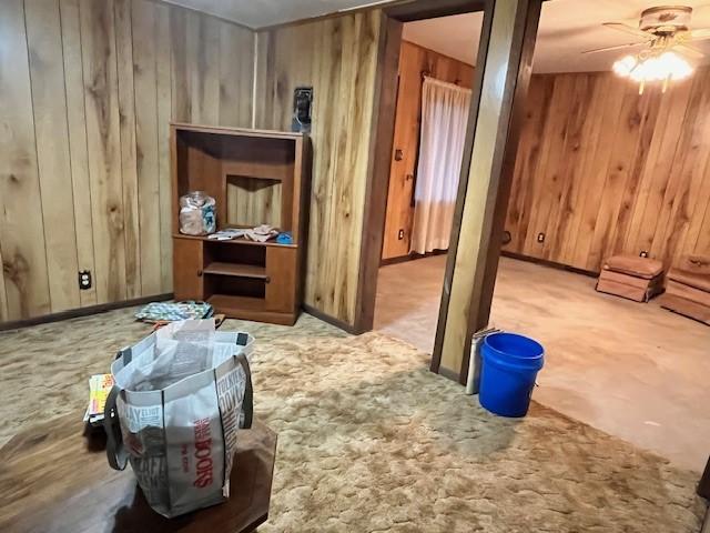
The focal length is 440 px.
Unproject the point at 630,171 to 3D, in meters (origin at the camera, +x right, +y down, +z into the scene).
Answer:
(3.05, -1.05, 4.91)

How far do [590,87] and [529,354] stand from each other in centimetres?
420

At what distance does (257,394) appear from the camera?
222 centimetres

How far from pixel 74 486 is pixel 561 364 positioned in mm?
2780

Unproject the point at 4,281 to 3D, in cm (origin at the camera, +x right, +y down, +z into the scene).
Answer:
(-208, 9, 263)

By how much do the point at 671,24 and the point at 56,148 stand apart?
4.01 meters

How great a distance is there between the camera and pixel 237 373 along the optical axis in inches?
36.2

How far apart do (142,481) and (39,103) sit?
2.58m

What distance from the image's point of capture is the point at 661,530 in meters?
1.61

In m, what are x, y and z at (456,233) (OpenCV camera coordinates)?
(0.56, -0.18, 2.45)

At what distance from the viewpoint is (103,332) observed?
2766 mm

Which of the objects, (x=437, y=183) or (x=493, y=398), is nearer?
(x=493, y=398)

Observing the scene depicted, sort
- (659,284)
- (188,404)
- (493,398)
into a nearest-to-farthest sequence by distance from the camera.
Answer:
1. (188,404)
2. (493,398)
3. (659,284)

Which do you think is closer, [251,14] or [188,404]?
[188,404]

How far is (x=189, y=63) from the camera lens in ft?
10.3

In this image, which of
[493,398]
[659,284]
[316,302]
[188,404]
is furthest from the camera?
[659,284]

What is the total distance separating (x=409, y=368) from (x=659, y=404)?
1.42 meters

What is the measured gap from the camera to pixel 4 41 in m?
2.38

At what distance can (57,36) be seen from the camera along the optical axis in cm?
254

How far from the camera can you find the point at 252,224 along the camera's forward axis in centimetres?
360

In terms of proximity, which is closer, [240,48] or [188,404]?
[188,404]

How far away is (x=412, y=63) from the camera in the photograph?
4520mm

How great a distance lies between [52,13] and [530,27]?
258 cm
